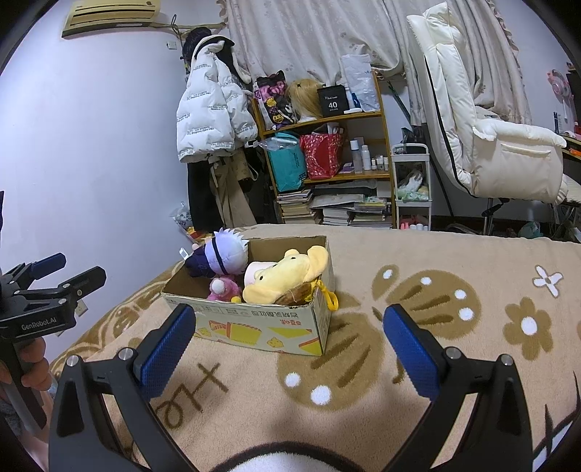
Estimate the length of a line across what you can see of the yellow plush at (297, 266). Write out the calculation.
Real size ≈ 12.2 cm
Endpoints: (243, 297), (327, 250)
Size in the image = √((327 − 243)² + (297 − 250)²) = 96 px
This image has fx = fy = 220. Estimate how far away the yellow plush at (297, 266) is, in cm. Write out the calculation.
Distance from the camera = focal length × real size / size in the image = 220 × 12.2 / 96 = 28.0 cm
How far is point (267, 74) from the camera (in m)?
1.145
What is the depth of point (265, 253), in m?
0.387
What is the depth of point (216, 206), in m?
1.301
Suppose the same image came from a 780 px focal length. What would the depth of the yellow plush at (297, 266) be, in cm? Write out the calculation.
Distance from the camera = focal length × real size / size in the image = 780 × 12.2 / 96 = 99.1 cm
